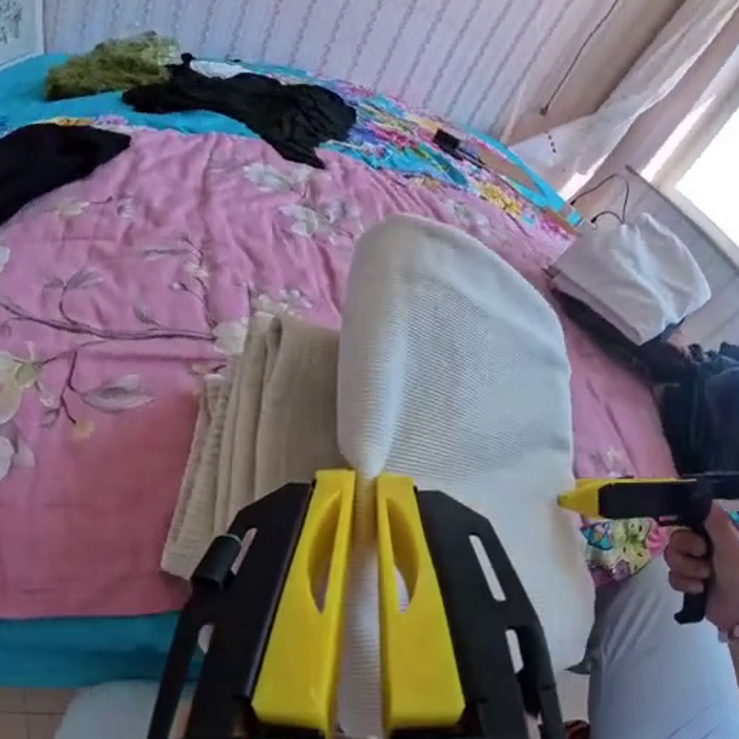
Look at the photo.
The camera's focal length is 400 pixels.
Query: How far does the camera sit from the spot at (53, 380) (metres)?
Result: Looks like 0.260 m.
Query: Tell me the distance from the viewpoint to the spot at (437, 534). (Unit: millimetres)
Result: It's about 89 mm away.
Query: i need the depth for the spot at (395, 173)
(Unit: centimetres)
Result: Depth: 88.7 cm.
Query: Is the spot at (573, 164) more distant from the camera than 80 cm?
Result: yes
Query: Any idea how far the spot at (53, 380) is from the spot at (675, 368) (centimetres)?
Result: I'd say 92.0 cm.
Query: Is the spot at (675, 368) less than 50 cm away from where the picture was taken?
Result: no
